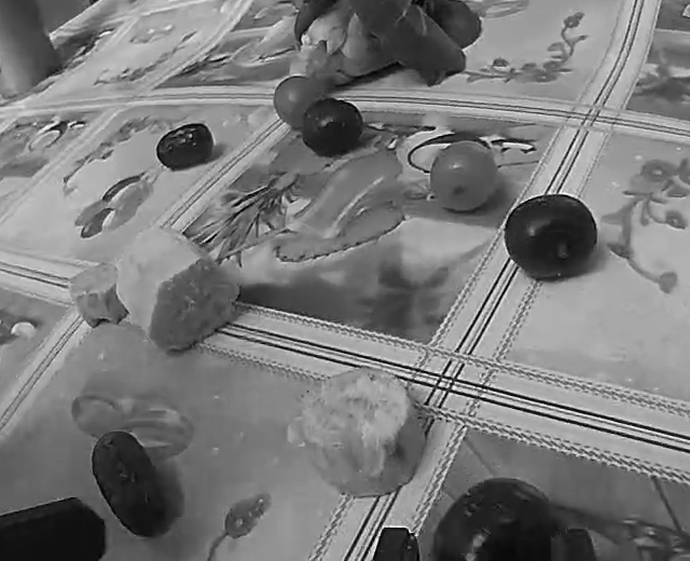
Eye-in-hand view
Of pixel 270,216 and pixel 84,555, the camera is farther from pixel 270,216.
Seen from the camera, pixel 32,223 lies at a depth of thirty-two centimetres.
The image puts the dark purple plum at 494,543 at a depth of twelve centimetres.
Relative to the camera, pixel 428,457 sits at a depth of sixteen centimetres.
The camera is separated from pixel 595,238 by nineteen centimetres.
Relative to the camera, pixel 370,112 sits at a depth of thirty-one centimetres.
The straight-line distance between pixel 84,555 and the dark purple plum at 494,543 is nine centimetres.
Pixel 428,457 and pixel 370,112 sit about nineteen centimetres from each other.
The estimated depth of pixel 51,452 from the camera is twenty centimetres.
